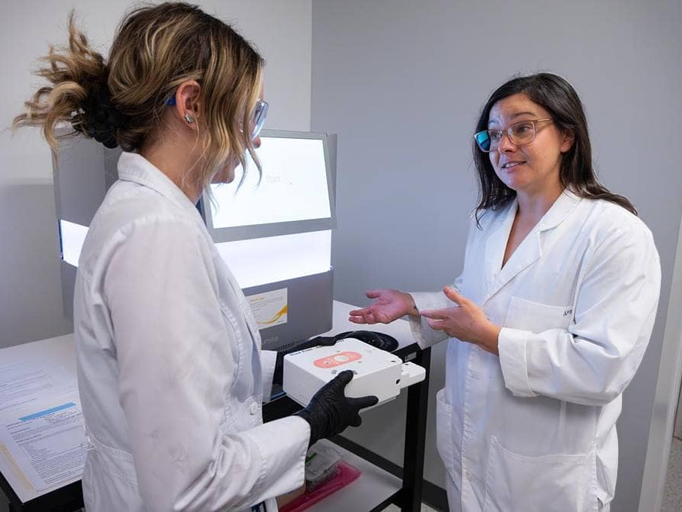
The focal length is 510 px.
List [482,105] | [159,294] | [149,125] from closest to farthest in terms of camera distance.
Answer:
[159,294] < [149,125] < [482,105]

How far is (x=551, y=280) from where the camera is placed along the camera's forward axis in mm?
1128

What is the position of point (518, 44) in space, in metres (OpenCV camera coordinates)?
(0.57, -0.68, 1.65)

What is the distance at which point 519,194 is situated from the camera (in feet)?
4.22

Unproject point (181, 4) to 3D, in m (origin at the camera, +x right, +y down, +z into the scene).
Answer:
(-0.22, -0.35, 0.71)

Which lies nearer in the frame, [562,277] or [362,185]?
[562,277]

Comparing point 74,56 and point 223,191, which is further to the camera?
point 223,191

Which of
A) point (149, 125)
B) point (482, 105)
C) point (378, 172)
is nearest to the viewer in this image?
point (149, 125)

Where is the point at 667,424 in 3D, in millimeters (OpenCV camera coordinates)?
(988, 508, 1560)

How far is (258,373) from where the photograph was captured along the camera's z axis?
874 mm

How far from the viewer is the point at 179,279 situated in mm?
609

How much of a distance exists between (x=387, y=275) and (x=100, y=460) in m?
1.47

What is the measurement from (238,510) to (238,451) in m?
0.15

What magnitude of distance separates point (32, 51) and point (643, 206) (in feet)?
6.03

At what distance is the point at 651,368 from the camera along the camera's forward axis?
5.00ft

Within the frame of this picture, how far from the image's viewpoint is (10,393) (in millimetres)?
1151

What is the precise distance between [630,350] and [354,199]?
1.33 m

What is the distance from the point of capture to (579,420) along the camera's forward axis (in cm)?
112

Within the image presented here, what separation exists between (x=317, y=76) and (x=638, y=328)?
1698mm

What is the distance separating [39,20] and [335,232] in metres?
1.31

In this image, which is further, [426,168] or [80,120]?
[426,168]

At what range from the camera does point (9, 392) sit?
1.15 metres

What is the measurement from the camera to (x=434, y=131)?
1.88 m
